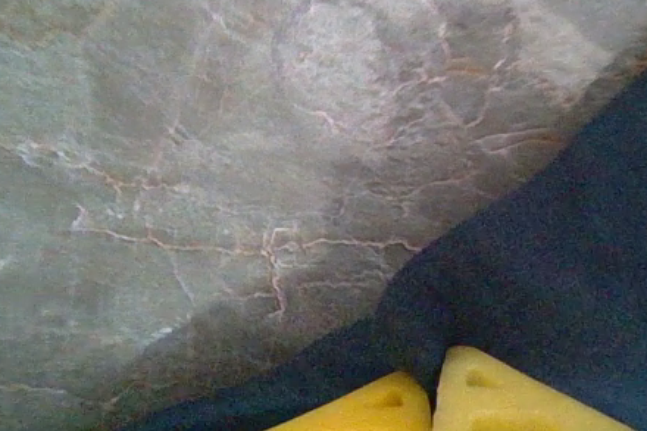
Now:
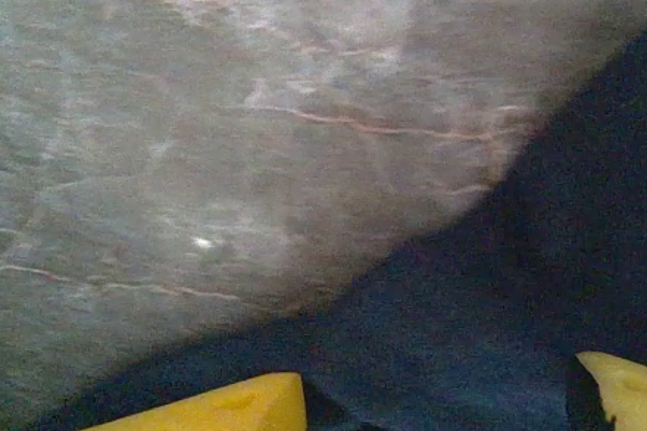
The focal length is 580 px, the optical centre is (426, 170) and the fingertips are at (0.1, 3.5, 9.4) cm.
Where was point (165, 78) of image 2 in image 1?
[6, 206]
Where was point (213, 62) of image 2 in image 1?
[47, 194]
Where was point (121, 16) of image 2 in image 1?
out of view
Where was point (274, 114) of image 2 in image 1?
[96, 234]
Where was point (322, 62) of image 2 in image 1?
[129, 194]
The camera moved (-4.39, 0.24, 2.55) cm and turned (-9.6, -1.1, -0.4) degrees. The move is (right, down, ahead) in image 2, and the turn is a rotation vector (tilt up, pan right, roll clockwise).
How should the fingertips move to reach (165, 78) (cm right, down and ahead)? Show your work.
In image 1: (6, 206)
Lens distortion: small
Without the rotation = (6, 206) rotated by (9.6, 1.1, 0.4) degrees = (21, 106)
Disparity in x = 21 - 165 = -144 px
Pixels from centre = 21 - 426 = -405 px
Depth = (focal length × move right - pixels from centre × move ahead) / disparity = (580 × (-4.39) - (-405) × 2.55) / (-144) = (-2546.2 - (-1032.75)) / (-144) = -1513.45 / (-144) = 10.5 cm
Right of the camera = (x - centre x) × depth / focal length = (165 - 426) × 10.5 / 580 = -4.7 cm
Down from the camera = (y - centre y) × depth / focal length = (78 - 170) × 10.5 / 580 = -1.7 cm
Offset = (right, down, depth) - fingertips = (-4.7, -1.7, 10.5) - (0.1, 3.5, 9.4) = (-4.8, -5.2, 1.1) cm
If I closed now, would that point be between the fingertips? no
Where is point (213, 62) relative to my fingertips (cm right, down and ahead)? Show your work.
In image 1: (47, 194)
Lens distortion: small
Without the rotation = (47, 194) rotated by (9.6, 1.1, 0.4) degrees = (60, 94)
Disparity in x = 60 - 213 = -153 px
Pixels from centre = 60 - 426 = -366 px
Depth = (focal length × move right - pixels from centre × move ahead) / disparity = (580 × (-4.39) - (-366) × 2.55) / (-153) = (-2546.2 - (-933.3)) / (-153) = -1612.9 / (-153) = 10.5 cm
Right of the camera = (x - centre x) × depth / focal length = (213 - 426) × 10.5 / 580 = -3.9 cm
Down from the camera = (y - centre y) × depth / focal length = (62 - 170) × 10.5 / 580 = -2.0 cm
Offset = (right, down, depth) - fingertips = (-3.9, -2.0, 10.5) - (0.1, 3.5, 9.4) = (-4.0, -5.5, 1.1) cm
If I closed now, would that point be between the fingertips? no
